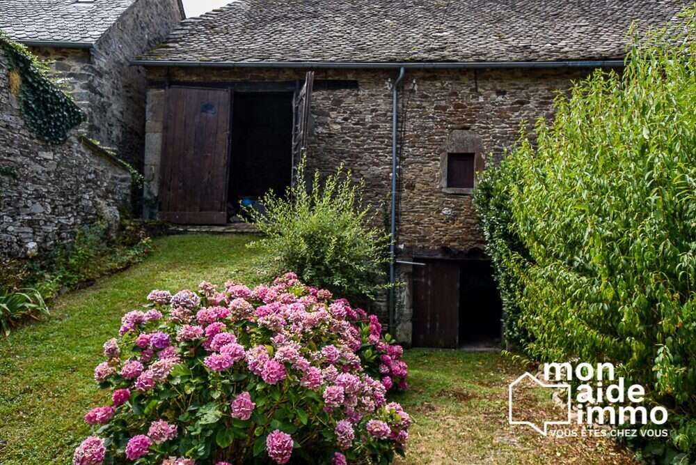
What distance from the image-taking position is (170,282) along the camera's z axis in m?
6.32

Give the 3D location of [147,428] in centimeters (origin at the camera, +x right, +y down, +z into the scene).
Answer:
(-120, 117, 279)

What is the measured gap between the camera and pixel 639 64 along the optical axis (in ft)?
11.5

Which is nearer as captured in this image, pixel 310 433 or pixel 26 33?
pixel 310 433

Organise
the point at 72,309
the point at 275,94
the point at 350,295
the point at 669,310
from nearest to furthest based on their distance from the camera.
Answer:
1. the point at 669,310
2. the point at 72,309
3. the point at 350,295
4. the point at 275,94

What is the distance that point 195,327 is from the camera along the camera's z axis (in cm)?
272

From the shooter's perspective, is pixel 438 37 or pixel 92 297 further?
pixel 438 37

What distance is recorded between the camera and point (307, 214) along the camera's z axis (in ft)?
19.8

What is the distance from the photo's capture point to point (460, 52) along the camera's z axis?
8289mm

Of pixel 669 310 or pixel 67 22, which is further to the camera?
pixel 67 22

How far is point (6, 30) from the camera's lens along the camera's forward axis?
26.6 ft

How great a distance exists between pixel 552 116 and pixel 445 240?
2.86 metres

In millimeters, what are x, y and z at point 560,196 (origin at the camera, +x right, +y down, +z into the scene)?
(1706, -285, 3730)

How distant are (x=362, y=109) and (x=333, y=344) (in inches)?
234

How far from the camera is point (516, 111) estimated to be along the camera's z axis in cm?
814

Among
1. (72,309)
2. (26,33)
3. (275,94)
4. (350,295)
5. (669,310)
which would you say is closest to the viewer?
(669,310)

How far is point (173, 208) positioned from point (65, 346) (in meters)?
4.44

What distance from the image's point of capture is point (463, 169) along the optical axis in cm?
821

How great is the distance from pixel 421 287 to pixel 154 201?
5225 millimetres

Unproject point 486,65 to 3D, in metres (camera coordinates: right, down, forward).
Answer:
(2.35, -2.83, 7.92)

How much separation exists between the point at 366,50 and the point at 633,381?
6.99m

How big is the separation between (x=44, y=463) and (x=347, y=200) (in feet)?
18.6

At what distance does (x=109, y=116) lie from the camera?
841cm
